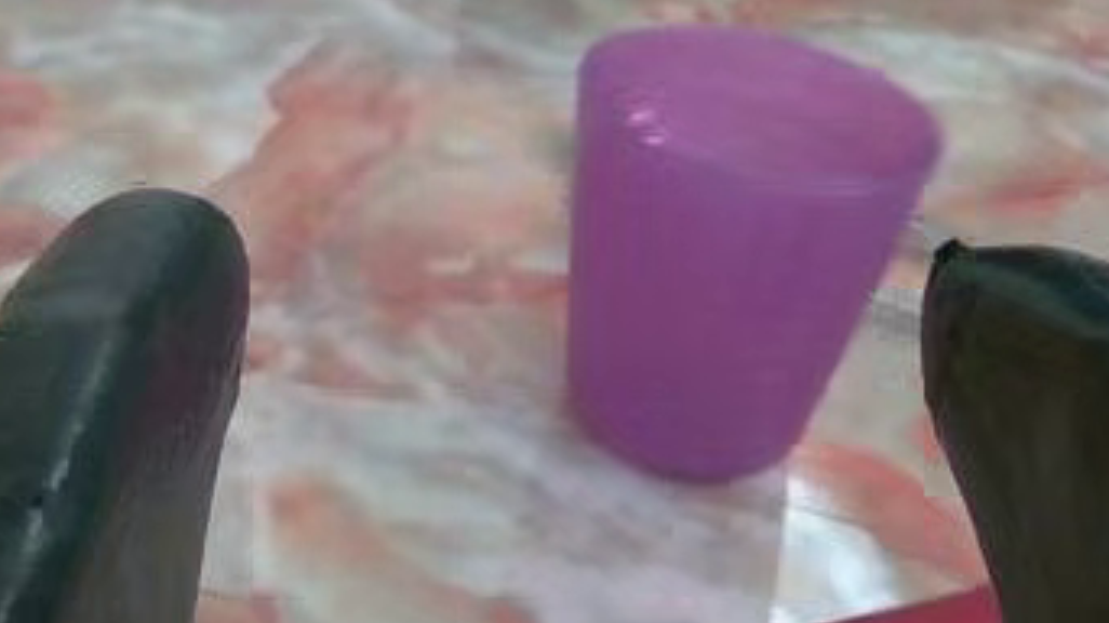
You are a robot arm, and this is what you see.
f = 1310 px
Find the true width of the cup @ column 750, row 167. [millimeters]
63 millimeters
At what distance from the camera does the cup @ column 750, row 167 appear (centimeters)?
23.9 centimeters
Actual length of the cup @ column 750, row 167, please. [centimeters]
9.9 centimeters
